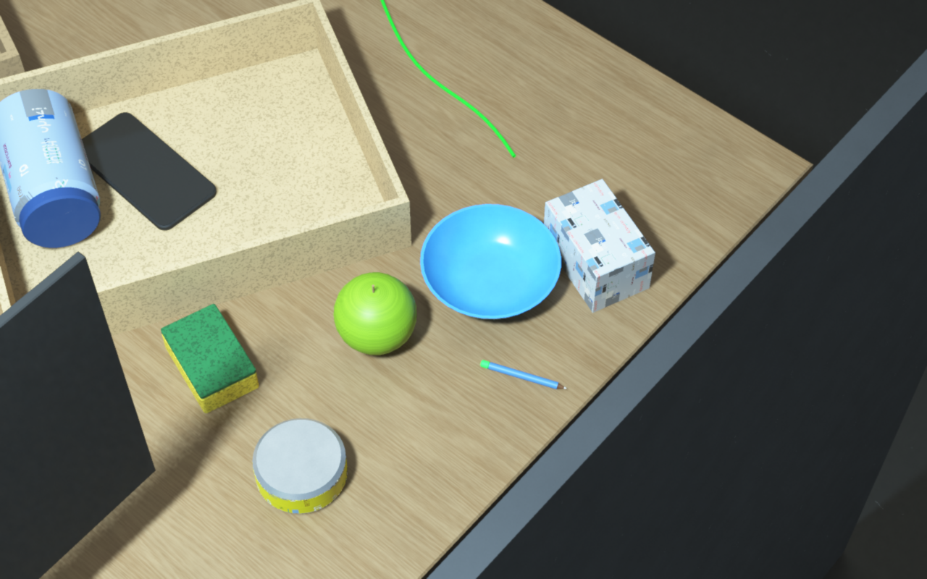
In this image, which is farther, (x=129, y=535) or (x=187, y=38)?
(x=187, y=38)

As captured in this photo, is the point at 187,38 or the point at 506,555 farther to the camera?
the point at 187,38

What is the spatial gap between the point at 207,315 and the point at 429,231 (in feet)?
0.818

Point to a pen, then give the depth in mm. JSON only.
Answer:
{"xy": [521, 375], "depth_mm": 1558}

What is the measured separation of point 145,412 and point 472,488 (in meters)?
0.322

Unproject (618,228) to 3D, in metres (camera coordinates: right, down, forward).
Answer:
(0.152, -0.060, 1.588)

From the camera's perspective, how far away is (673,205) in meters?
1.683

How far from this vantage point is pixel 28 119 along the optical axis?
1634mm

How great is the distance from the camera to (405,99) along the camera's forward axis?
176.6 cm

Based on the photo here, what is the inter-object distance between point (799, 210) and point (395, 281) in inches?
23.73

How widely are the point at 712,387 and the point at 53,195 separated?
78.5 cm

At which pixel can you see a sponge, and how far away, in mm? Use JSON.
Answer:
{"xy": [210, 358], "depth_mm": 1536}

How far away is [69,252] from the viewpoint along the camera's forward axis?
164.4cm

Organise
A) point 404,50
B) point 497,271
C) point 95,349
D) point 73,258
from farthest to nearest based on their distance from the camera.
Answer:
point 404,50 > point 497,271 > point 95,349 > point 73,258

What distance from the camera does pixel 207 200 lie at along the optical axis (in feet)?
5.503

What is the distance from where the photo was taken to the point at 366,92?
5.812 ft

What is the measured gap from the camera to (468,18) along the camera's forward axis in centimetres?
183.5

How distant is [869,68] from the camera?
2728 mm

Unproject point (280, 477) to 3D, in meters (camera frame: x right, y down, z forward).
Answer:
(-0.165, 0.170, 1.463)
